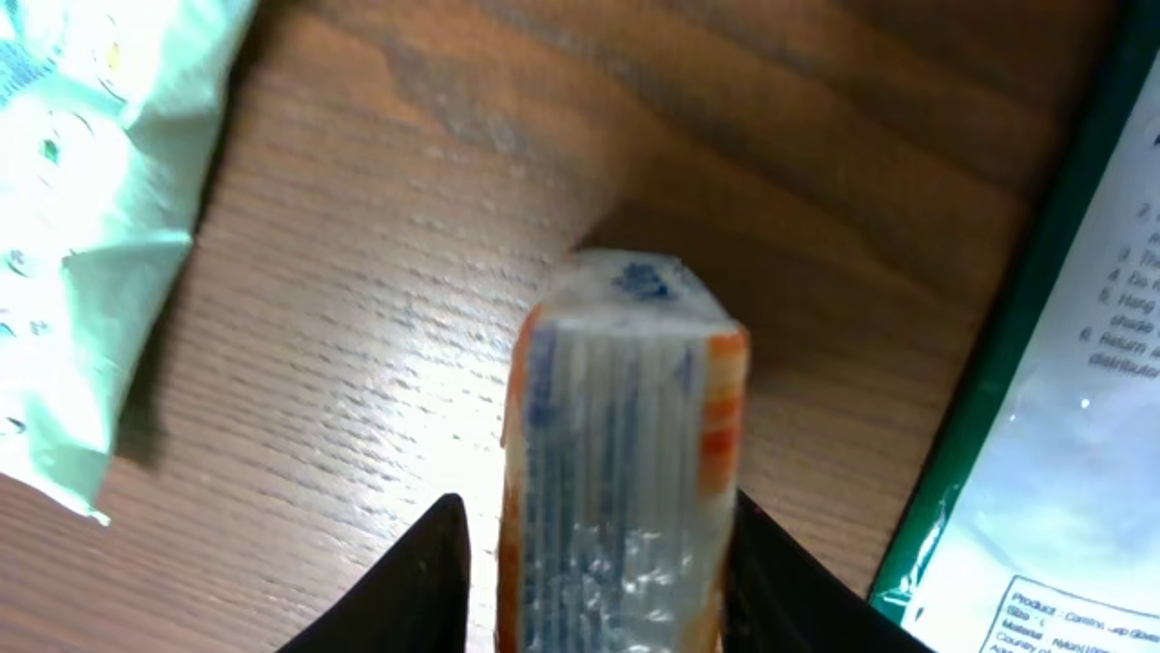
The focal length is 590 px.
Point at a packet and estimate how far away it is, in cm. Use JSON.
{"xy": [629, 361], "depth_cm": 6.6}
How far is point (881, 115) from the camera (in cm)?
10.2
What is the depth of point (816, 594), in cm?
6.1
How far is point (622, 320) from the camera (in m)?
0.07
